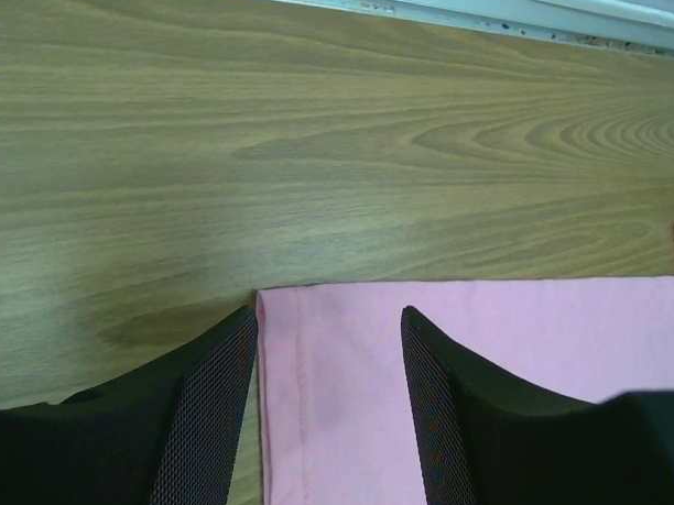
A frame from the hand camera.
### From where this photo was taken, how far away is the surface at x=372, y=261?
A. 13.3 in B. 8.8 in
B

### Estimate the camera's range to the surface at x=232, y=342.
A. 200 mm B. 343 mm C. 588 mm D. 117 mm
D

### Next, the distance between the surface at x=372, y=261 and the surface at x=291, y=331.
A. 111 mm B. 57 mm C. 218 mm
B

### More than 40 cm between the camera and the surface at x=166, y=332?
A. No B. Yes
A

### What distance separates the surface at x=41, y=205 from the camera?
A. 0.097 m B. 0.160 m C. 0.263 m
B

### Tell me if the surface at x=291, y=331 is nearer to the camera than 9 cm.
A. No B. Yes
A

